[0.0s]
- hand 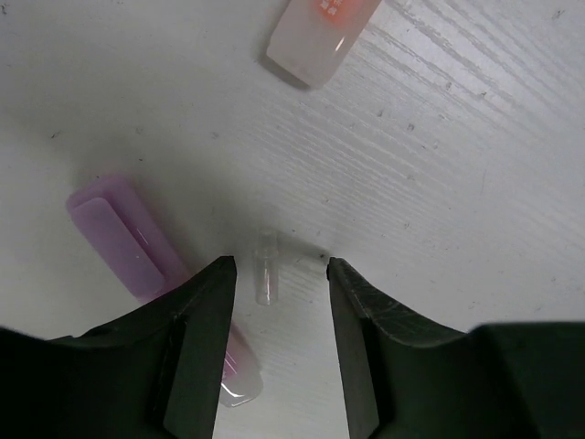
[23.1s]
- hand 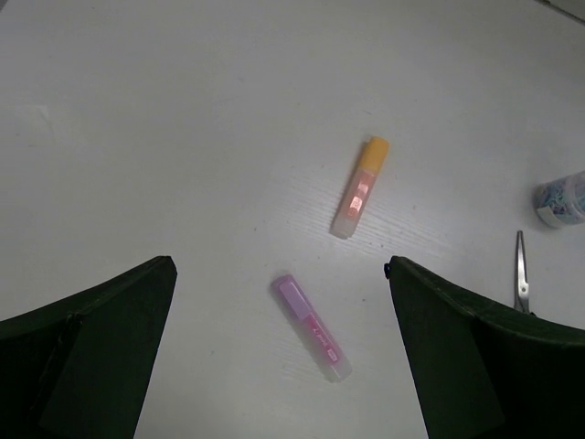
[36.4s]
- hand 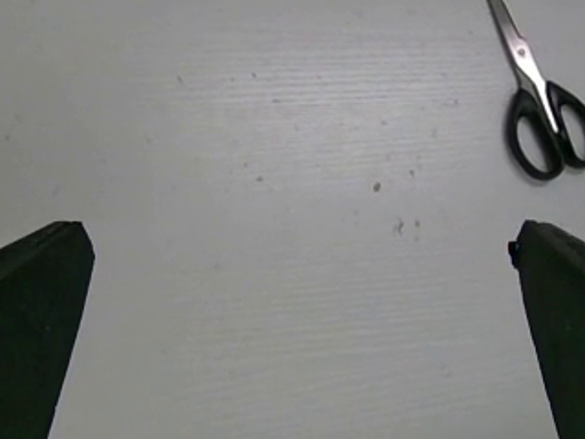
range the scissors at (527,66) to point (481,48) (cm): 3.3
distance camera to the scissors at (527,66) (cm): 45.8
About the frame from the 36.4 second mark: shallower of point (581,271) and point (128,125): point (581,271)
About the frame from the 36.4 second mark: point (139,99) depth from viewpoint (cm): 40.4
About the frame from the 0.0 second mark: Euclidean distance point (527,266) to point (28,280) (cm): 21.8
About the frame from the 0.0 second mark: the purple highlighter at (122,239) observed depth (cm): 12.7
